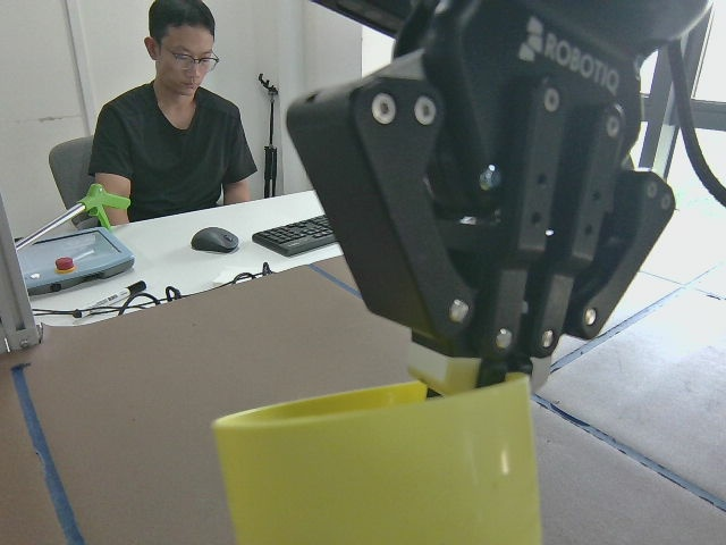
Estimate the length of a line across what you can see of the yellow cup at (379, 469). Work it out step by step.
True size ≈ 7.7 cm
Endpoints: (225, 482), (534, 458)
Apparent size = sqrt((534 - 225)^2 + (482 - 458)^2) = 310 px
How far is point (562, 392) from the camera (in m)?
0.530
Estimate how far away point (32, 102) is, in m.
2.183
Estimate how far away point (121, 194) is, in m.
1.522
